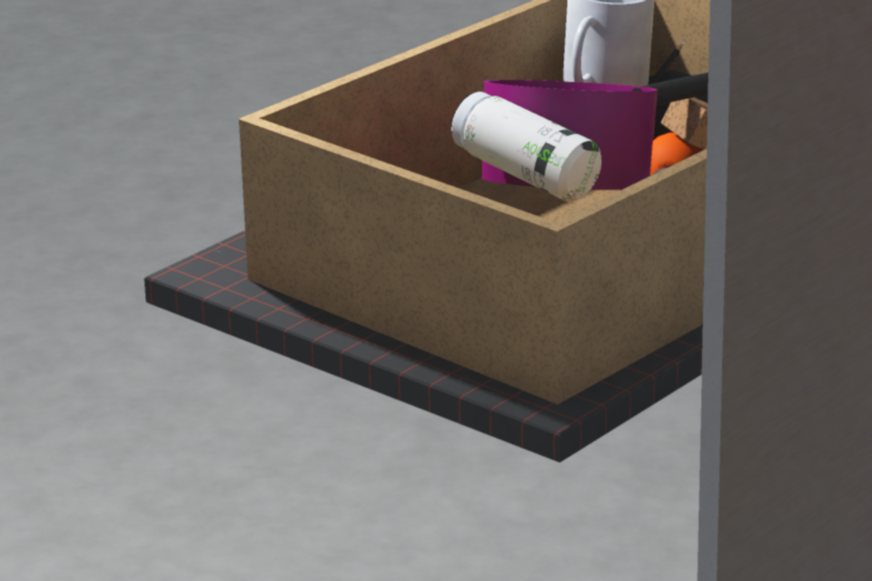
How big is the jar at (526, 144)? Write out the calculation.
Physical size ≈ 15.0 cm
Opposite edges: (457, 111), (596, 179)
Size in the image = √((596 - 457)² + (179 - 111)²) = 155 px
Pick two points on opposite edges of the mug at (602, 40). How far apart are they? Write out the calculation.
Physical size ≈ 8.7 cm
Opposite edges: (566, 38), (650, 43)
Size in the image = √((650 - 566)² + (43 - 38)²) = 84 px
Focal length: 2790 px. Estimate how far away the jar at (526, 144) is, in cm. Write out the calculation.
Distance from the camera = focal length × physical size / size in the image = 2790 × 15.0 / 155 = 270.0 cm
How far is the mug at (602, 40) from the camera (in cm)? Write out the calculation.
Distance from the camera = focal length × physical size / size in the image = 2790 × 8.7 / 84 = 289.0 cm
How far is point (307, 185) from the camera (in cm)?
262.5
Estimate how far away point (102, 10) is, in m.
5.79
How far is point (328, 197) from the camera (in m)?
2.61
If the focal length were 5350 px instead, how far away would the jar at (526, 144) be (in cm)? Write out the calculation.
Distance from the camera = focal length × physical size / size in the image = 5350 × 15.0 / 155 = 517.7 cm
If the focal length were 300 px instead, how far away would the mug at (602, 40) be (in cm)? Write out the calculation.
Distance from the camera = focal length × physical size / size in the image = 300 × 8.7 / 84 = 31.1 cm
